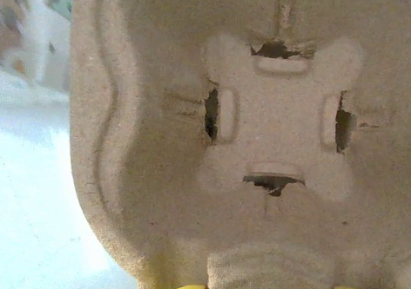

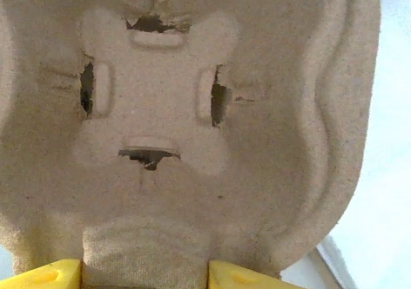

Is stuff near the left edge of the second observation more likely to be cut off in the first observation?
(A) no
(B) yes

A

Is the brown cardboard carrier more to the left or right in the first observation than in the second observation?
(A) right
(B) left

A

